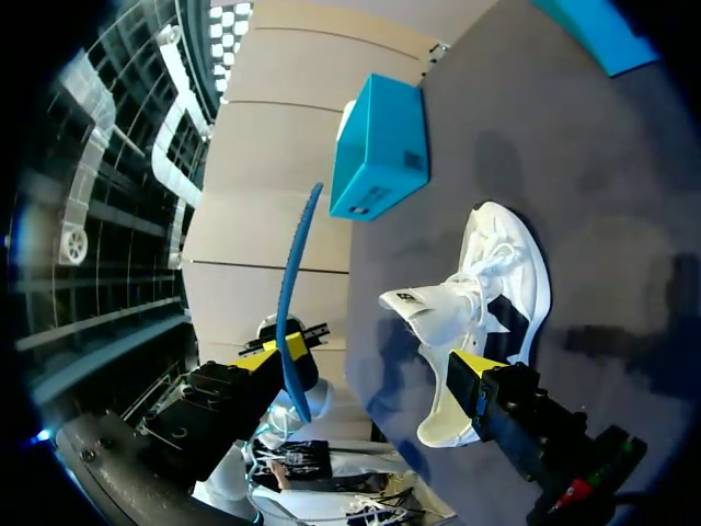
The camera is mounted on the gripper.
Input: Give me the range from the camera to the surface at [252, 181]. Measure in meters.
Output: The surface at [252, 181] sits about 1.620m away.
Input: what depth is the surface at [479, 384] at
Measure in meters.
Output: Somewhere near 0.073m.
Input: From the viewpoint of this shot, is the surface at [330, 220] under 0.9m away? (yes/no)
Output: no
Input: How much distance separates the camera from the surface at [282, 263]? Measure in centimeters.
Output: About 160.4cm.
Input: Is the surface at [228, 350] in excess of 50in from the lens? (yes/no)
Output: yes
